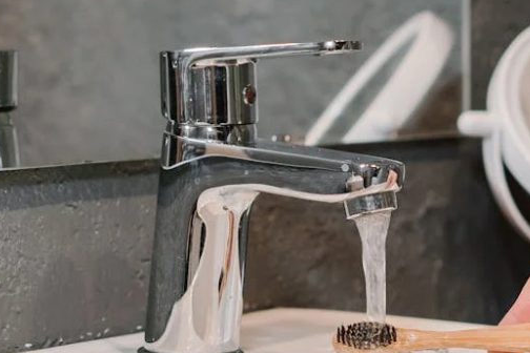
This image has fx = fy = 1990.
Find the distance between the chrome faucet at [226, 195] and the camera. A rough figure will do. 0.94m, roughly.
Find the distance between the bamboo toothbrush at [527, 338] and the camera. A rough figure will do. 0.90m, roughly.
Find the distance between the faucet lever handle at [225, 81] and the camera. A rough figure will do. 0.93m, roughly.
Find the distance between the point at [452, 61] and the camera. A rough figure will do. 1.25m, roughly.
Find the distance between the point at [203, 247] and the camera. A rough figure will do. 0.95m, roughly.
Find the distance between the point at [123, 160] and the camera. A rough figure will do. 1.01m, roughly.
